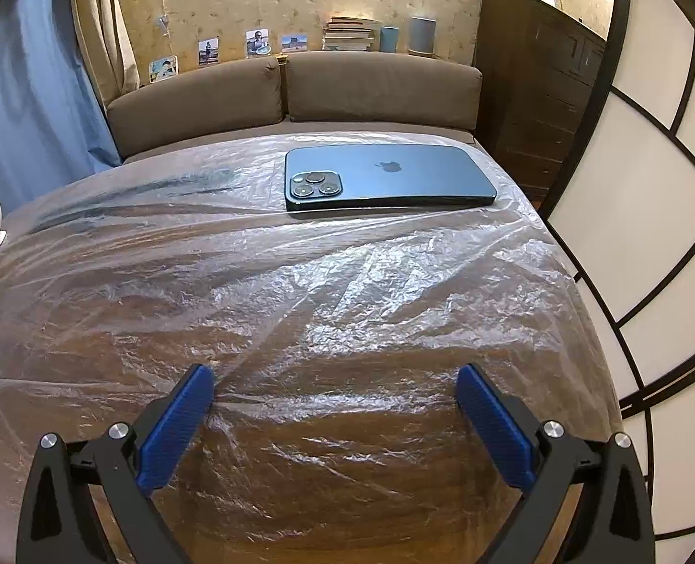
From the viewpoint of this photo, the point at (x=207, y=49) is 1.039 m away.
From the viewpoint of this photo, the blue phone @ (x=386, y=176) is 0.179 m away.
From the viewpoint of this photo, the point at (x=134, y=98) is 0.948 m away.
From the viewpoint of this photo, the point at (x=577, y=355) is 0.113 m away.
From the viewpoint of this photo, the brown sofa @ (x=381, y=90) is 1.143 m away.
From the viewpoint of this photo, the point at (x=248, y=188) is 0.180 m away.
